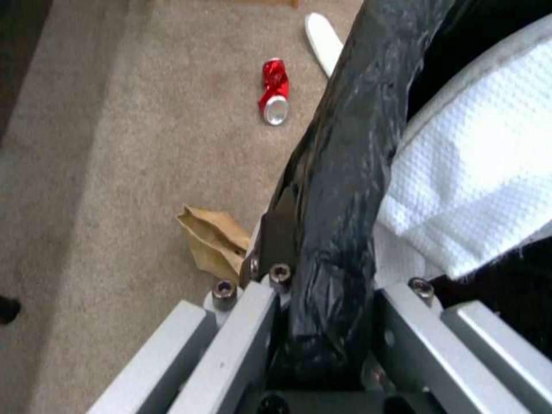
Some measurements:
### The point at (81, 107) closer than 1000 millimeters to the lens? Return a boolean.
true

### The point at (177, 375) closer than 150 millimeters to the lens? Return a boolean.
true

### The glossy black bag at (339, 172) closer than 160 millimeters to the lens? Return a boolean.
true

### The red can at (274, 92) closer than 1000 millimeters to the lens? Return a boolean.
true

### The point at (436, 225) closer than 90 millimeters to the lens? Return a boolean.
false

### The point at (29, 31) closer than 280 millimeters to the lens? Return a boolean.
false

